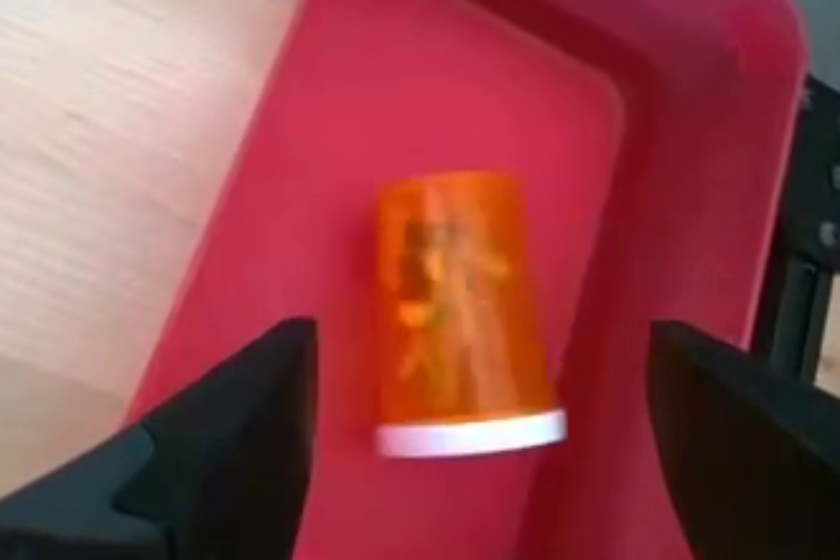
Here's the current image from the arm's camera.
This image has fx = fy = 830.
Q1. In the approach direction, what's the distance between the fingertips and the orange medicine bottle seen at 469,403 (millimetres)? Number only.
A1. 74

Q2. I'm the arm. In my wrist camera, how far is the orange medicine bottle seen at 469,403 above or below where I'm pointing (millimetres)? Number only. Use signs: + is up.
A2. -53

